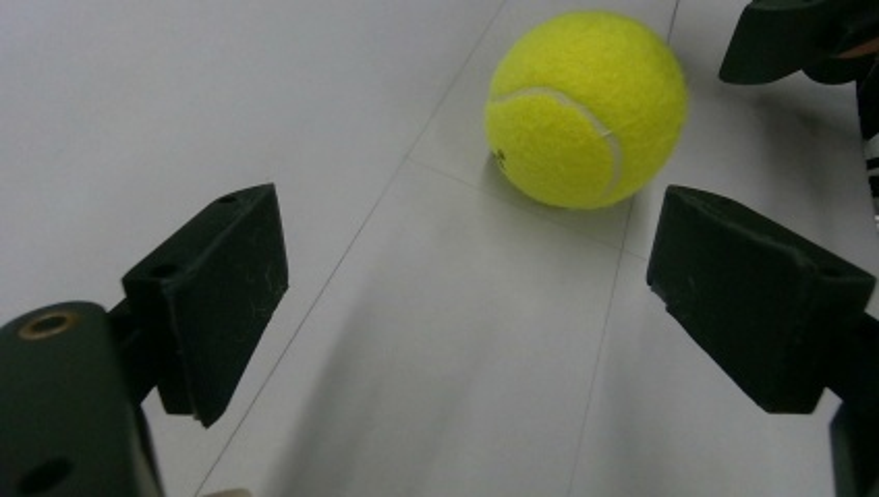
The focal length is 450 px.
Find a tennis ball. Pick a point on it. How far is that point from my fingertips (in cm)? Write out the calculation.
Where the fingertips would meet: at (459, 229), depth ≈ 10.8 cm
Tennis ball: at (587, 94), depth ≈ 13.1 cm
Ahead = object depth - fingertip depth = 13.1 - 10.8 = 2.3 cm
Right of the fingertips ≈ 3.9 cm
Down from the fingertips ≈ -4.1 cm
Total distance = sqrt(ahead^2 + right^2 + down^2) = sqrt(2.3^2 + 3.9^2 + (-4.1)^2) = 6.1 cm
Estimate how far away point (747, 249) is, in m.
0.07
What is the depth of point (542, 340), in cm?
15.0
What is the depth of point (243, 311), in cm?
7.9
